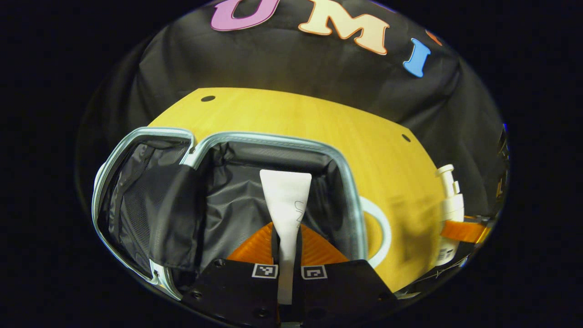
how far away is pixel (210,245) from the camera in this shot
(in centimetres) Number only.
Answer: 15.5
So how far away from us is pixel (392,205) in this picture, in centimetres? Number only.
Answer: 26.8
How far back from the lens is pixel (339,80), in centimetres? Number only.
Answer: 47.1
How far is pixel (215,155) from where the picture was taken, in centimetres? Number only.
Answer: 21.8
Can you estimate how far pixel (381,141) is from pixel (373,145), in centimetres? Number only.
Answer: 7.1
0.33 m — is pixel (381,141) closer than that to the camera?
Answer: No
